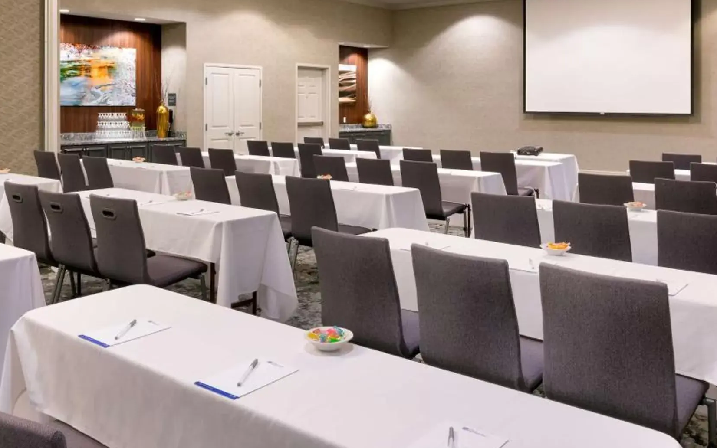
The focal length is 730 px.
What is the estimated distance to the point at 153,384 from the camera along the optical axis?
1.91 m

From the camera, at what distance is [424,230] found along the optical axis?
470 centimetres

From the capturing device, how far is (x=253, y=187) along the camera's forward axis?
18.5 ft

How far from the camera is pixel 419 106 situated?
15.1 m

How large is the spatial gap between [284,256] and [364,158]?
3.30m

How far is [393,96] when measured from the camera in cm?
1549

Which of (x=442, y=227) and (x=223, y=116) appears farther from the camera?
(x=223, y=116)

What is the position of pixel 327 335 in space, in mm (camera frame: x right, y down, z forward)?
(-94, 314, 2114)

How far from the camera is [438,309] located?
9.07 ft

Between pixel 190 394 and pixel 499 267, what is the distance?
3.83ft

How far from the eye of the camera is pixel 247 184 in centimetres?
570

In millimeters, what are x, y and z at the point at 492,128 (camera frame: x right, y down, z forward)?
(2548, -1858, 14248)

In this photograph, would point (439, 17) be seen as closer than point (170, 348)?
No

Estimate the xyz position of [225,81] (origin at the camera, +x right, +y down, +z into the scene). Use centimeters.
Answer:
(-215, -230, 1152)

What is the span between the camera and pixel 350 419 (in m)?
1.69

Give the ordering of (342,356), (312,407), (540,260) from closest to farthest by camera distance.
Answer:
1. (312,407)
2. (342,356)
3. (540,260)

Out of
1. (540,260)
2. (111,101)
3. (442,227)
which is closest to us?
(540,260)

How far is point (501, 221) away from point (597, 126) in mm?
9366

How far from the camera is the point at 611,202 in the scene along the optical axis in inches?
222

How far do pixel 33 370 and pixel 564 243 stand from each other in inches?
95.7

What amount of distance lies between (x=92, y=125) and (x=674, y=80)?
927 cm

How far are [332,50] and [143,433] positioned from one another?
40.4ft

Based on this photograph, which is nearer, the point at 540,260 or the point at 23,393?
the point at 23,393
